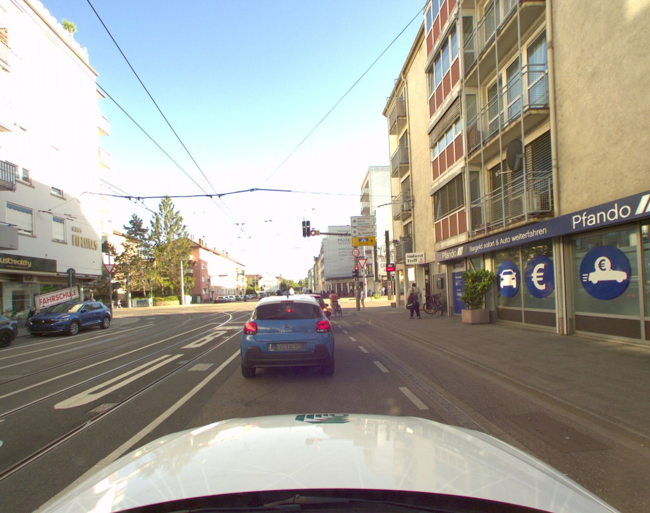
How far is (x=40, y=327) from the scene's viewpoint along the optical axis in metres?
13.8

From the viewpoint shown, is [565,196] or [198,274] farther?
[198,274]

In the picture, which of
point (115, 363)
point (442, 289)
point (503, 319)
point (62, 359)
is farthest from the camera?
point (442, 289)

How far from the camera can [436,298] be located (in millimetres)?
15484

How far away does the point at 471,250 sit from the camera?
39.4 feet

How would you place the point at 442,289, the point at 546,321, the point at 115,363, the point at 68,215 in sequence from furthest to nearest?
the point at 68,215 → the point at 442,289 → the point at 546,321 → the point at 115,363

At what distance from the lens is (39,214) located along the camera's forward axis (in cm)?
1860

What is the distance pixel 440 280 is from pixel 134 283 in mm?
56258

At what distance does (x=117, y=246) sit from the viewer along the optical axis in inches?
2580

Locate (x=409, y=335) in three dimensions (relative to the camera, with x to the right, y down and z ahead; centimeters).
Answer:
(257, 242, 989)

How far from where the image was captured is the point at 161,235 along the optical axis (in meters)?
61.5

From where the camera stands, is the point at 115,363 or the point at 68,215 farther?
the point at 68,215

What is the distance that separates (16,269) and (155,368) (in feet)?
53.5

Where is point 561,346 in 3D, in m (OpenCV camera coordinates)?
(4.92, 1.87, 6.79)

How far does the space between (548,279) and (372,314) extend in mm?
10149

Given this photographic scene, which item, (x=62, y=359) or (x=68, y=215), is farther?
(x=68, y=215)

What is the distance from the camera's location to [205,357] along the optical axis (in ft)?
25.4

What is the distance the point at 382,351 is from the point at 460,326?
3.98m

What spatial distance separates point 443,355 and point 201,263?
228 ft

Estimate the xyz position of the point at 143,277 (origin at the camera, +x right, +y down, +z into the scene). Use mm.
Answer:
(-37973, 4505, 67431)

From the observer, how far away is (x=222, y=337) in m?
11.1

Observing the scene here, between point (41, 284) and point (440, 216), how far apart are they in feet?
77.8

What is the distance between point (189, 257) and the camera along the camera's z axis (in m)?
60.4
